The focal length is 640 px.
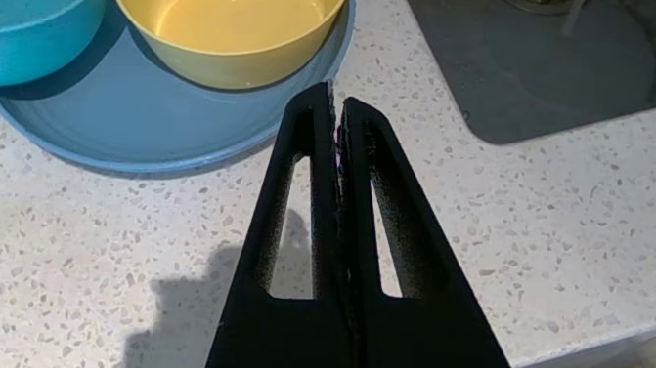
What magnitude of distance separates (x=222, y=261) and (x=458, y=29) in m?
0.424

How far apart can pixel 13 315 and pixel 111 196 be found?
0.067 m

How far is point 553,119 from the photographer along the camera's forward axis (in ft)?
1.972

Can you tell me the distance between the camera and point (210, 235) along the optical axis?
0.954ft

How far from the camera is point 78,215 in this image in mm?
289

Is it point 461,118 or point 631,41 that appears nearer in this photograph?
point 461,118

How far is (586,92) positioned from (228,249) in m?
0.446

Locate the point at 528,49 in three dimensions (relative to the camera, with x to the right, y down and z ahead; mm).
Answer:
(192, -131, 627)

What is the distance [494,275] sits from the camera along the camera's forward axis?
29.6 cm

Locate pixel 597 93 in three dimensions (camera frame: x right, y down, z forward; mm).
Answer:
(249, -86, 614)

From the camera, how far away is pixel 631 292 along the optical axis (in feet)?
0.975

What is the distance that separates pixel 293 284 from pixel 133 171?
0.089 m

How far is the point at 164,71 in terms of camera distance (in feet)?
1.066

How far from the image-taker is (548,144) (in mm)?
329

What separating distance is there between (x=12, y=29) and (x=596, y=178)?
278 millimetres

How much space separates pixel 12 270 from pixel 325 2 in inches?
8.05

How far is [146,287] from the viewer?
0.910 feet

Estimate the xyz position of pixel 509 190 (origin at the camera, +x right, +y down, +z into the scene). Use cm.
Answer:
(8.6, 0.3, 31.6)

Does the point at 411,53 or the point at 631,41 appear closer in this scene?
the point at 411,53

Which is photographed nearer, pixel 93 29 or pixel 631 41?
pixel 93 29

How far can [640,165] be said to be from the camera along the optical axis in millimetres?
327
